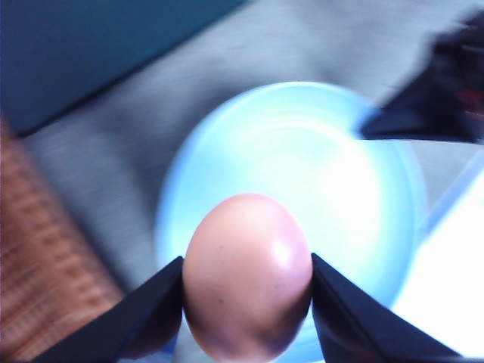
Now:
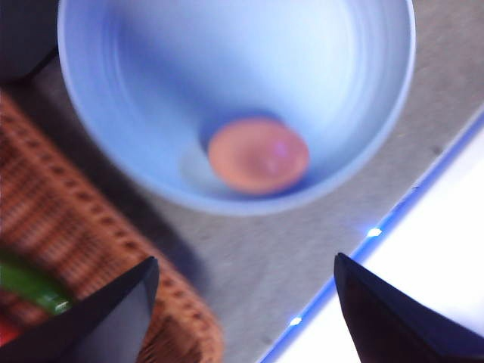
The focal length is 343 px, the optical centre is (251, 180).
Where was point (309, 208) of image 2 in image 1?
hidden
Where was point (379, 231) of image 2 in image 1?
hidden
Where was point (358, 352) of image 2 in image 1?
on the gripper
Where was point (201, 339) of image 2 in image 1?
out of view
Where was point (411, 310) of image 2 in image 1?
on the gripper
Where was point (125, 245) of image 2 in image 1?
hidden
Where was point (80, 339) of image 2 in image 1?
on the gripper
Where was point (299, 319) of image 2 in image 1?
out of view
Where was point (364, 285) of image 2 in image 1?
on the gripper
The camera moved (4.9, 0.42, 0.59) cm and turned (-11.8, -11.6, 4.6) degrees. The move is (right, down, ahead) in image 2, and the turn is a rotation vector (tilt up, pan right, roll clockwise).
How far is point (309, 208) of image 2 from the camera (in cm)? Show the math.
Same point in image 1: hidden, so can't triangulate
Depth by eye ~ 28.9 cm
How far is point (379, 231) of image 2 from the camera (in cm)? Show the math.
Same point in image 1: hidden, so can't triangulate
Depth by eye ~ 29.2 cm
